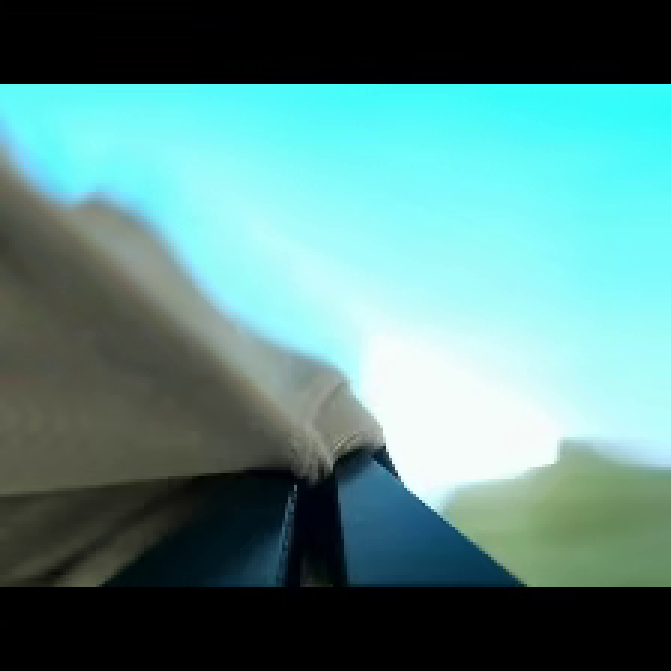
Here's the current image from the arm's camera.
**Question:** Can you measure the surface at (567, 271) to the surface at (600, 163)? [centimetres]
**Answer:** 7.9 cm

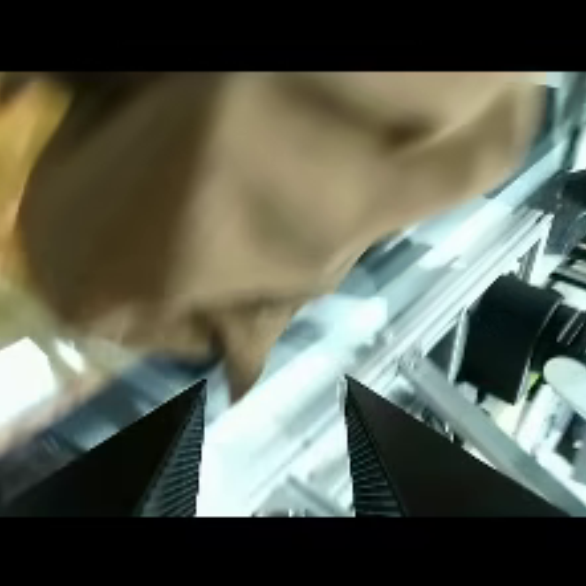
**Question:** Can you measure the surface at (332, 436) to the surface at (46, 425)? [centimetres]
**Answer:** 29.8 cm

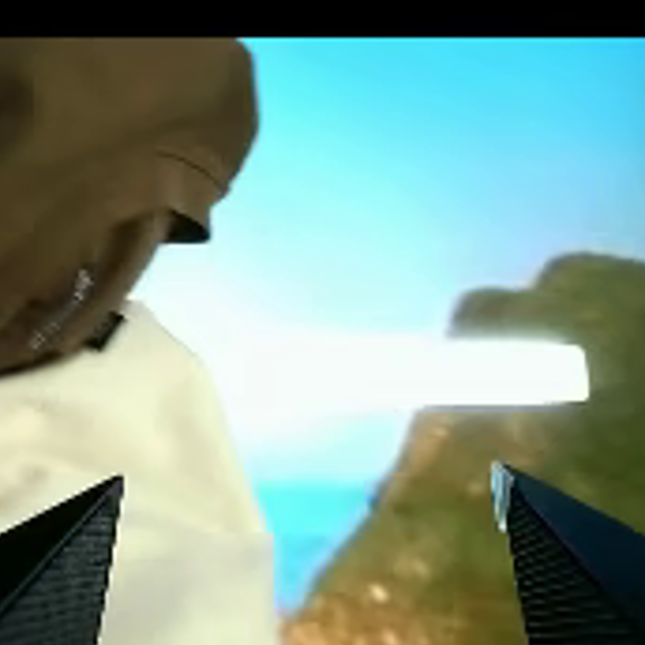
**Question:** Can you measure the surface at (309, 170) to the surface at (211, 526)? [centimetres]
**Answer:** 17.9 cm

